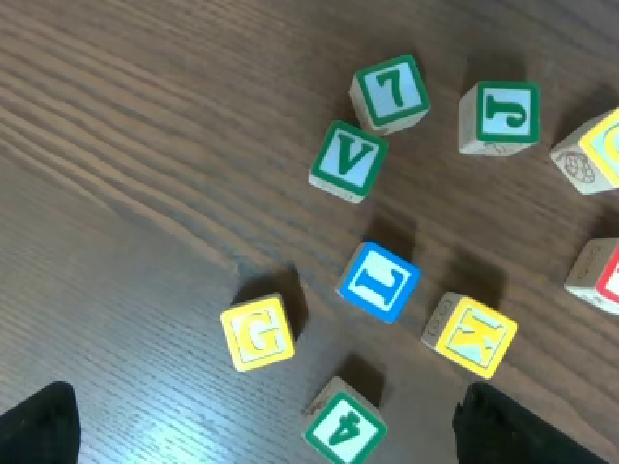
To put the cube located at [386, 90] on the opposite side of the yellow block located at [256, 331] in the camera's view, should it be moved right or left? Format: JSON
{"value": "left"}
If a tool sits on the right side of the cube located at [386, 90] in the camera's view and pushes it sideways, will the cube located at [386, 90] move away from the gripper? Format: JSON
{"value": "no"}
